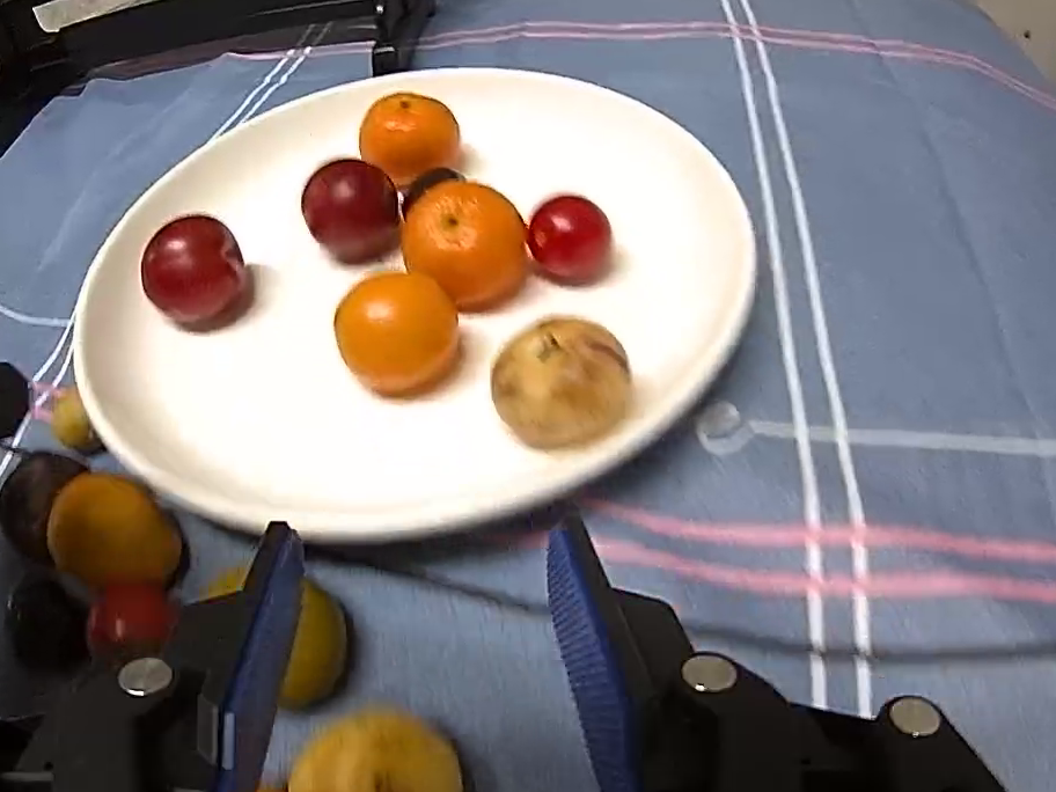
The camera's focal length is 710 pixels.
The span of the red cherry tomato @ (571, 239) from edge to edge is 0.030 meters.
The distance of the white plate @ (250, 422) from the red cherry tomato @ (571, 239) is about 0.128 meters.
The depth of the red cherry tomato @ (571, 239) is 0.243 meters.
